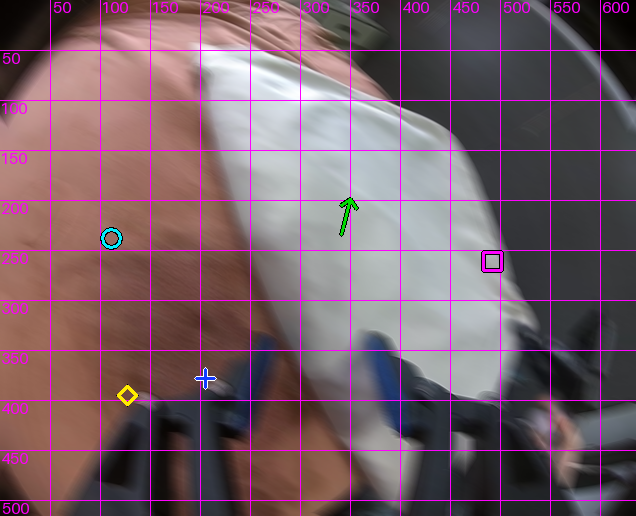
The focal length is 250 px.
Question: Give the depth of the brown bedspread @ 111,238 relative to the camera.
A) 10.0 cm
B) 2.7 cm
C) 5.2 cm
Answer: A

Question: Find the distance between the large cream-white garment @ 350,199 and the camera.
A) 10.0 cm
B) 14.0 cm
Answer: B

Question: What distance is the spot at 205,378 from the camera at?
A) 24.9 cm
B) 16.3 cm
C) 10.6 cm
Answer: C

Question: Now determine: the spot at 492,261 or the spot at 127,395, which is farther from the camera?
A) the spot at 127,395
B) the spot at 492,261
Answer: B

